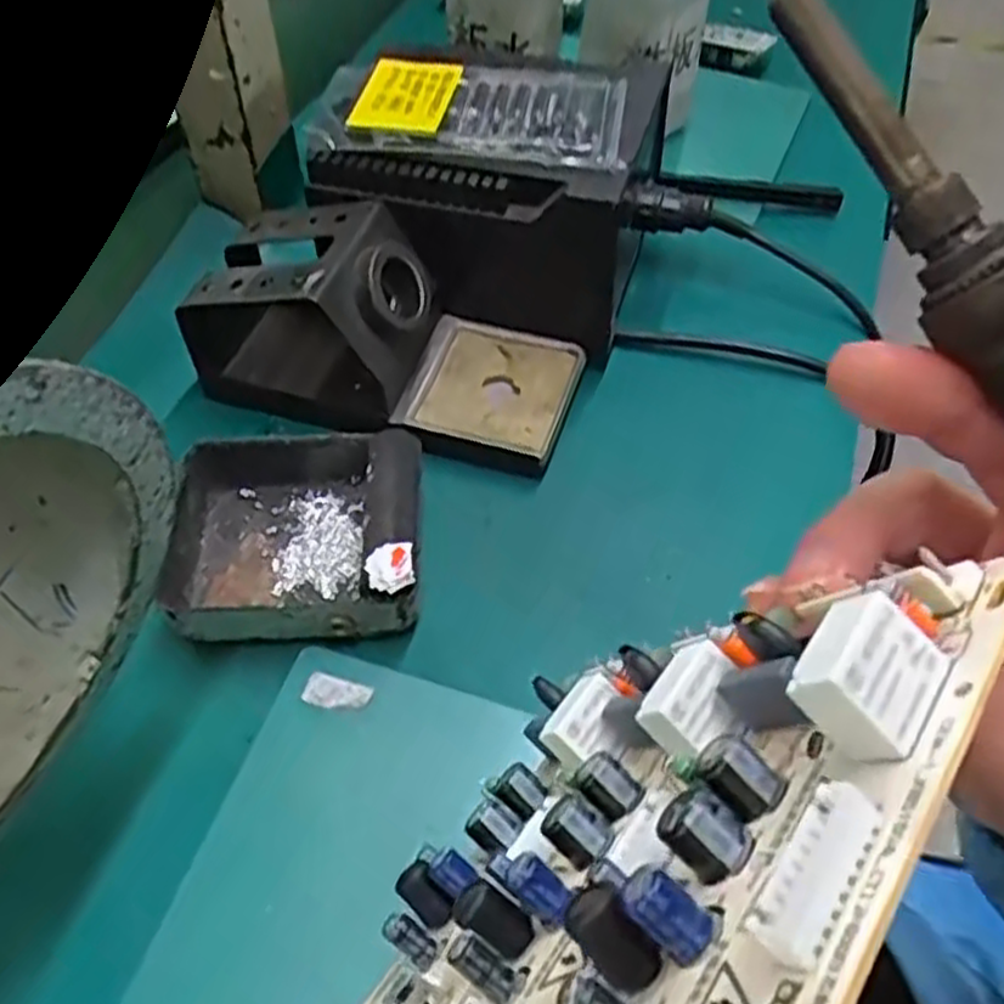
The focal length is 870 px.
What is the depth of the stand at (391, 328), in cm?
37.5
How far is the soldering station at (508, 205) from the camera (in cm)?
40.9
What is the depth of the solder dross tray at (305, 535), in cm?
32.9
